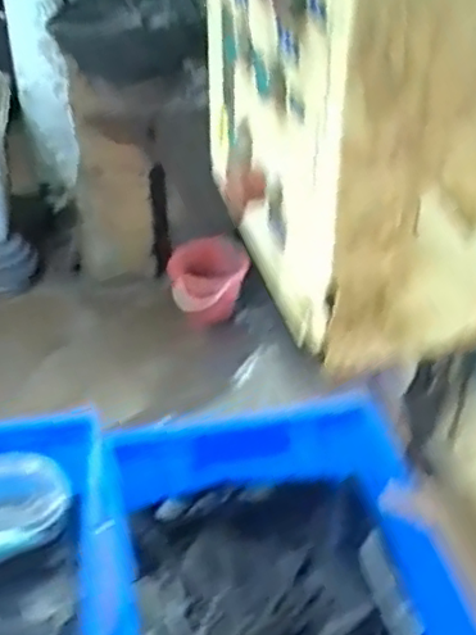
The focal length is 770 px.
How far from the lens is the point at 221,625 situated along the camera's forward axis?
731 mm

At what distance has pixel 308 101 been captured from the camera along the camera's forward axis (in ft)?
1.39

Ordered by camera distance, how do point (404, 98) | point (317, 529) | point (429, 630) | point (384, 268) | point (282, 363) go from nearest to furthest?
point (404, 98) → point (384, 268) → point (429, 630) → point (317, 529) → point (282, 363)

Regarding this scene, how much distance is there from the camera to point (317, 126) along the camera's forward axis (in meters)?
0.43

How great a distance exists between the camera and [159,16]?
214.7 centimetres

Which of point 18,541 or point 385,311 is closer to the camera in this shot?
point 385,311

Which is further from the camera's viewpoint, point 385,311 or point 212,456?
point 212,456

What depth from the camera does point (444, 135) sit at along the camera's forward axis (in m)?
0.41

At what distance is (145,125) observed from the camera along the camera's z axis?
2018 millimetres

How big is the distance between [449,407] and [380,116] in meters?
0.43

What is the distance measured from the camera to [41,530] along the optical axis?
775 mm

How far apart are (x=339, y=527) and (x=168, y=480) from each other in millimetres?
195

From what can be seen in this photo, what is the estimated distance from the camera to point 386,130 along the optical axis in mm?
393

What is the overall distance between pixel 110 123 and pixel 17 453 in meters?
1.35

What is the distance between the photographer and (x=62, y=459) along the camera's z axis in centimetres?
86.2

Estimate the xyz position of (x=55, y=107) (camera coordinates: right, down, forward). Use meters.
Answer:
(-0.557, -0.648, 2.397)

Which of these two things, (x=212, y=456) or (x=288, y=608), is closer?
(x=288, y=608)

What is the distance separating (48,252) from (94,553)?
1839mm

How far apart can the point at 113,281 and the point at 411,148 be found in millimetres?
1869

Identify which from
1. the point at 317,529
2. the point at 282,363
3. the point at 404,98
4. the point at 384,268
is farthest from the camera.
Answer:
the point at 282,363

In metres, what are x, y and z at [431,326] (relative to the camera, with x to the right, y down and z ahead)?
(0.128, 0.006, 0.496)

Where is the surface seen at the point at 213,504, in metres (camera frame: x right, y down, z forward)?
(-0.026, 0.205, 0.856)

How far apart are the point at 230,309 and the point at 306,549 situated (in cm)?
132.2
